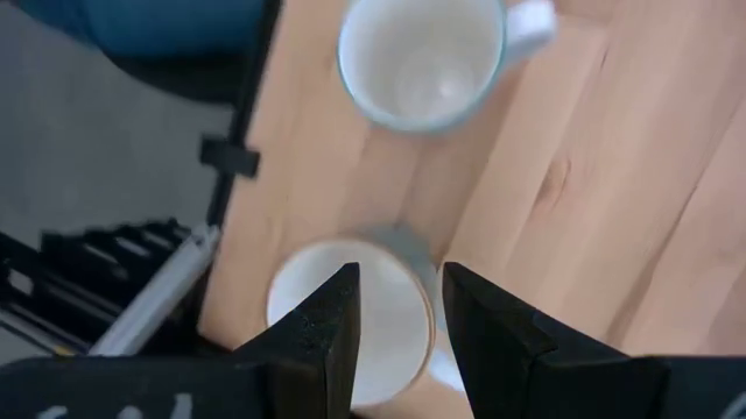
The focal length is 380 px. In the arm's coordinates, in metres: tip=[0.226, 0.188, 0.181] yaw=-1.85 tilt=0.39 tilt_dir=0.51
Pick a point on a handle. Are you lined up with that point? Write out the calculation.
Handle: at (532, 16)
Where the gripper would land: (452, 215)
Offset right in the image ≈ 0.041 m
Offset up in the image ≈ 0.104 m
Image right, in the arm's axes = (cos(yaw), sin(yaw)) = (cos(-1.85), sin(-1.85)) = (-0.276, -0.961)
Image up, in the arm's axes = (-sin(yaw), cos(yaw)) = (0.961, -0.276)
Move = offset right * image right + offset up * image up = 0.041 * (-0.276, -0.961) + 0.104 * (0.961, -0.276) = (0.089, -0.068) m
Target = tip + move = (0.226, 0.188) + (0.089, -0.068) = (0.315, 0.120) m
Length of the move = sqrt(0.089^2 + (-0.068)^2) = 0.112 m
Lined up (within 0.02 m)? 0.112 >= 0.02, so no
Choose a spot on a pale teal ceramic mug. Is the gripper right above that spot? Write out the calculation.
Pale teal ceramic mug: at (426, 50)
Where the gripper would land: (452, 215)
Offset right in the image ≈ -0.007 m
Offset up in the image ≈ 0.090 m
Image right, in the arm's axes = (cos(yaw), sin(yaw)) = (cos(-1.85), sin(-1.85)) = (-0.276, -0.961)
Image up, in the arm's axes = (-sin(yaw), cos(yaw)) = (0.961, -0.276)
Move = offset right * image right + offset up * image up = -0.007 * (-0.276, -0.961) + 0.090 * (0.961, -0.276) = (0.088, -0.018) m
Target = tip + move = (0.226, 0.188) + (0.088, -0.018) = (0.314, 0.170) m
Length of the move = sqrt(0.088^2 + (-0.018)^2) = 0.090 m
Lined up (within 0.02 m)? 0.090 >= 0.02, so no
